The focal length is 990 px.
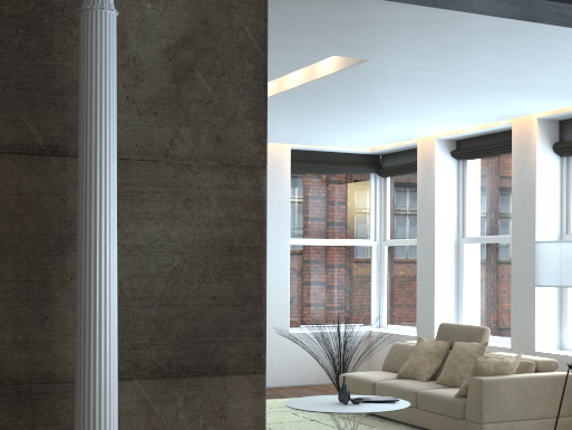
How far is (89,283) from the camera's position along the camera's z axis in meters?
4.20

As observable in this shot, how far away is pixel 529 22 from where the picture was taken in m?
5.98

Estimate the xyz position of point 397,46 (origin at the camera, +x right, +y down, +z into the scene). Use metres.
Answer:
(0.75, -1.13, 6.68)

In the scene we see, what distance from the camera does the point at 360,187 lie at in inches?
521

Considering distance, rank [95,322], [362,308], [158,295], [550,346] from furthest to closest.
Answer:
[362,308] > [550,346] > [158,295] > [95,322]

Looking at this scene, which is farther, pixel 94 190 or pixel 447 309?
pixel 447 309

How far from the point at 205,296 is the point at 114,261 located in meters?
0.61

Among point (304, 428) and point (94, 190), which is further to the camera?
point (304, 428)

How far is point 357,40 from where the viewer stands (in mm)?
6537

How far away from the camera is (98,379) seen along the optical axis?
4180mm

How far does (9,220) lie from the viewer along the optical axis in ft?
14.3

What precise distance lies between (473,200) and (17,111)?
7.77 metres

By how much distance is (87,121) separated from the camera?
4.24 metres

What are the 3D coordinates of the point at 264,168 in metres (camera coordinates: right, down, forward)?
(-0.10, -0.23, 4.87)

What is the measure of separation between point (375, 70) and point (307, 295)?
569cm

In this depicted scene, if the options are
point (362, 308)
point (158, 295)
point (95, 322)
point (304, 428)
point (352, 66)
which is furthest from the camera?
point (362, 308)

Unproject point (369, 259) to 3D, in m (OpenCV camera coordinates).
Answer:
(1.12, 0.60, 13.20)

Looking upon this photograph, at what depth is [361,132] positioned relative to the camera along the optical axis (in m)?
11.0

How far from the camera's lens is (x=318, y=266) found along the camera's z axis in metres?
12.9

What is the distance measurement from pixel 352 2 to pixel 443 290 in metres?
6.39

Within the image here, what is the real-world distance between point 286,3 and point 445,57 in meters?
1.77

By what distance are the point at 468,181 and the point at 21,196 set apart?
25.7ft

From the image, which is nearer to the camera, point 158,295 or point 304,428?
point 158,295
